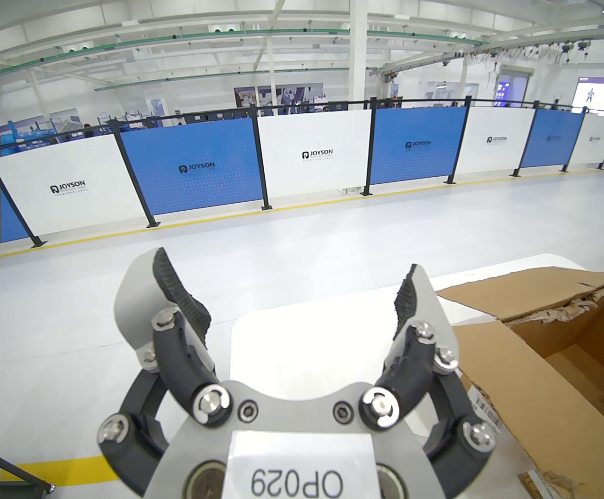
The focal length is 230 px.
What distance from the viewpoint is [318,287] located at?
1566 mm

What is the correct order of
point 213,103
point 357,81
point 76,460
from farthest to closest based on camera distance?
point 213,103, point 357,81, point 76,460

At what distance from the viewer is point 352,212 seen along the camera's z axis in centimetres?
256.8

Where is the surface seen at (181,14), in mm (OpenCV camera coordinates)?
(-2941, -6366, 5448)

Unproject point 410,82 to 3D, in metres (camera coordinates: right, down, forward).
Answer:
(4.433, -6.461, 8.112)

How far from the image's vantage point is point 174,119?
249.8 centimetres

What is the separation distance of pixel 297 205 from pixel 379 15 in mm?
6966

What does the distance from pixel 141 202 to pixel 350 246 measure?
2393mm

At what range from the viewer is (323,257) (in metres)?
1.859

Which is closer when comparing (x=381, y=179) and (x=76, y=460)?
(x=76, y=460)

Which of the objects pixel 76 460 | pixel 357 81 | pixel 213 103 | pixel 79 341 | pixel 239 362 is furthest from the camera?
pixel 213 103

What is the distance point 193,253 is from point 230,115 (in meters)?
1.887

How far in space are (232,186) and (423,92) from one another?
9662mm

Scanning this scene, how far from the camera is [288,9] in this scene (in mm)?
5661

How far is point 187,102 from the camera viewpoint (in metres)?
7.764

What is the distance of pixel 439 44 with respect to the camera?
695.9cm

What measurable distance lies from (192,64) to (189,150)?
24.727 ft

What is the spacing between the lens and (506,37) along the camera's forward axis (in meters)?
6.082

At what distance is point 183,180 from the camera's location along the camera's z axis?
254.7cm

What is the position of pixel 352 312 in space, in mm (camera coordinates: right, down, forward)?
(135, 130, 510)

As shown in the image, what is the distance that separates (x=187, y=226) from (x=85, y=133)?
1424 millimetres

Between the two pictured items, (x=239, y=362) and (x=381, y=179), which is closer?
(x=239, y=362)
